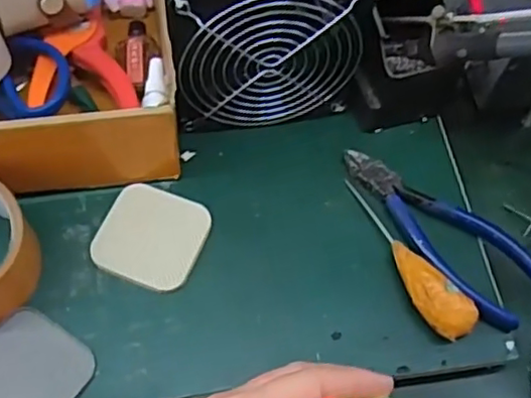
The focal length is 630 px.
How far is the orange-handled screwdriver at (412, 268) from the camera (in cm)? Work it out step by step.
Edge pixels: (345, 185), (478, 319)
True size across the line of sight ≈ 11.8 cm
Size in the image = √((478 - 345)² + (319 - 185)²) = 189 px
Distance from the camera = focal length · true size / size in the image = 630 · 11.8 / 189 = 39.3 cm
